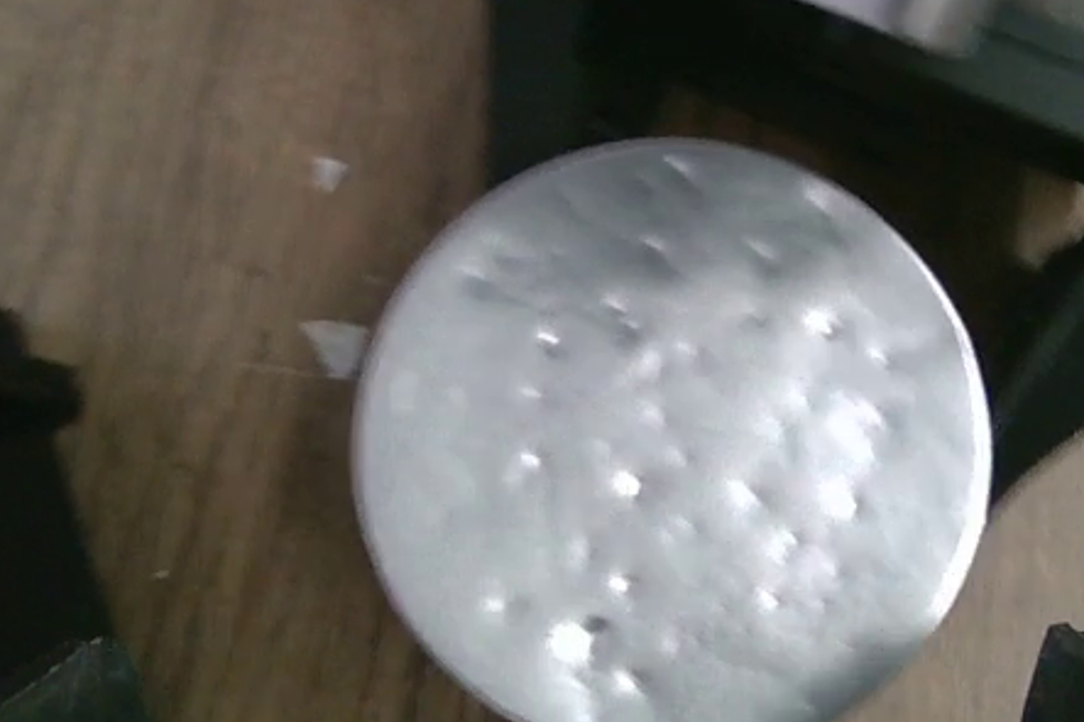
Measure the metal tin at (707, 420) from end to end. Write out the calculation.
Actual size: about 7.9 cm
Opposite edges: (418, 638), (919, 262)
Size in the image = sqrt((919 - 418)^2 + (638 - 262)^2) = 626 px
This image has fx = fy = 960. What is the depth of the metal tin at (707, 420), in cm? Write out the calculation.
Depth = focal length * actual size / size in the image = 960 * 7.9 / 626 = 12.1 cm
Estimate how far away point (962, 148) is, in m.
0.202
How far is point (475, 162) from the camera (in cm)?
21.3
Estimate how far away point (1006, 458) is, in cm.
14.2
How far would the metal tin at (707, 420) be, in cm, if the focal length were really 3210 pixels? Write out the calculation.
Depth = focal length * actual size / size in the image = 3210 * 7.9 / 626 = 40.5 cm
